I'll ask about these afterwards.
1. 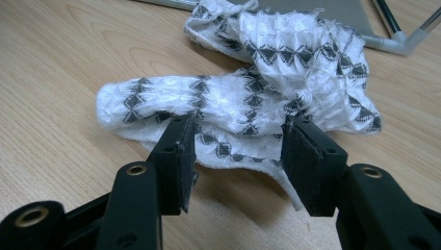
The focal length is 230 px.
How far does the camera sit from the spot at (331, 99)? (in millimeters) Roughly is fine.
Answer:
108
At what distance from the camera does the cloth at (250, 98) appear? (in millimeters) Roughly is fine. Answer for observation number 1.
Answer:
138
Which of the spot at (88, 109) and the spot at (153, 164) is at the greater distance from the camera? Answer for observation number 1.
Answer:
spot at (88, 109)
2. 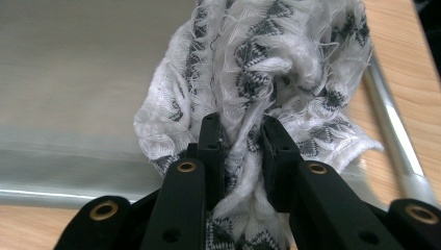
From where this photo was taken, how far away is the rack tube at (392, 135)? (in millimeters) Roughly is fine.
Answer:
139
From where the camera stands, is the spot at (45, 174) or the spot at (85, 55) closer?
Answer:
spot at (45, 174)
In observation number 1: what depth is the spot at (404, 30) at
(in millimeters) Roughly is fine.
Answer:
259
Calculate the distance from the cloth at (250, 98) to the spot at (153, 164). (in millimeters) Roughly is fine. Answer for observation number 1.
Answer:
83
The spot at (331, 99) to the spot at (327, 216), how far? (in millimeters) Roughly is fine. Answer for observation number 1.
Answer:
57
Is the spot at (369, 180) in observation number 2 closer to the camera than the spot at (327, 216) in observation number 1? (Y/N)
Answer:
N
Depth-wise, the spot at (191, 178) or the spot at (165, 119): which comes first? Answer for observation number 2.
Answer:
spot at (191, 178)
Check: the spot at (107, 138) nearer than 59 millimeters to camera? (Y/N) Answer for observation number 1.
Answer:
N
